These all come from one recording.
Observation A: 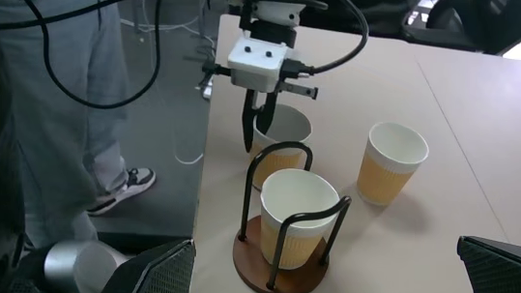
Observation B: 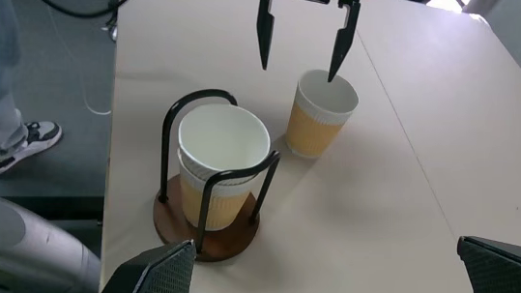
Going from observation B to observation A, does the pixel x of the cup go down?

no

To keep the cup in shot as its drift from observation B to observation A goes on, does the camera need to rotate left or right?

right

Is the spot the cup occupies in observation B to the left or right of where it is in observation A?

left

